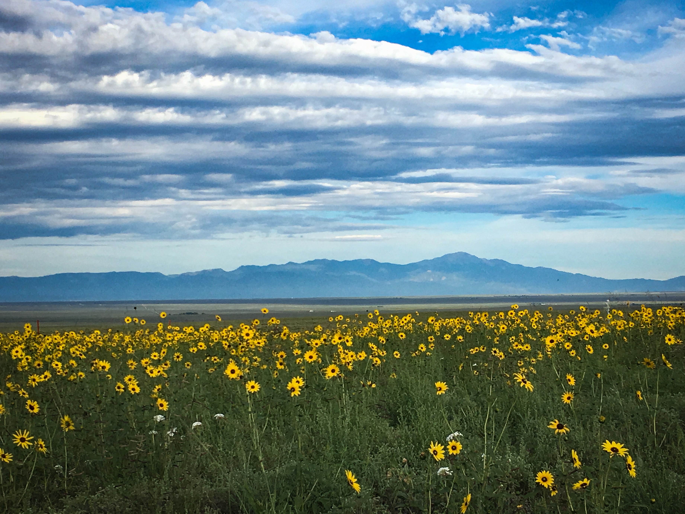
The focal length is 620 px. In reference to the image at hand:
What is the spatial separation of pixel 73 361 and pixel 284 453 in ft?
12.9

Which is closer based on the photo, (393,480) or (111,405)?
(393,480)

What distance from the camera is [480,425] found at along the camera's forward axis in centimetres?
768

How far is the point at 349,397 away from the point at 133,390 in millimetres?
2856

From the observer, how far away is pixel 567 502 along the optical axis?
17.1ft

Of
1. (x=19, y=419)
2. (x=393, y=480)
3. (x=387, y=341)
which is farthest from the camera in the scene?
(x=387, y=341)

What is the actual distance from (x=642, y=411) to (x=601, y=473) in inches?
134

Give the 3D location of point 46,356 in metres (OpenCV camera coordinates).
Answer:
(-6.01, 2.01, 12.67)

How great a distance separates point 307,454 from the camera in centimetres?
659

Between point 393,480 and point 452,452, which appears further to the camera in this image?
point 393,480

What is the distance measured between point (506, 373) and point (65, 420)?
213 inches

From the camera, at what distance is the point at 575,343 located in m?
13.0

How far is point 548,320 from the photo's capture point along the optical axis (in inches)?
603

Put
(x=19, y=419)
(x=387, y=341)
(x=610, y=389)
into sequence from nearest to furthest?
(x=19, y=419), (x=610, y=389), (x=387, y=341)

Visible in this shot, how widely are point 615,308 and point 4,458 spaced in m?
24.1

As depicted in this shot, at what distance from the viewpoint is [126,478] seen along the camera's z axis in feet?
19.9

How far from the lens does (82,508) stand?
570cm

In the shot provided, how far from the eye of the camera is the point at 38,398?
348 inches

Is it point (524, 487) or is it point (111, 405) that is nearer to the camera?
point (524, 487)

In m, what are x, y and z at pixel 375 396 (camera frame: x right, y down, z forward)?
(0.49, 2.04, 9.17)

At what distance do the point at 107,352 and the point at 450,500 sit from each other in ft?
34.6

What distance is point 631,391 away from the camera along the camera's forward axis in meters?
9.72

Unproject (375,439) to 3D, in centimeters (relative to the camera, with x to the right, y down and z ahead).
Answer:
(39, 212, 727)
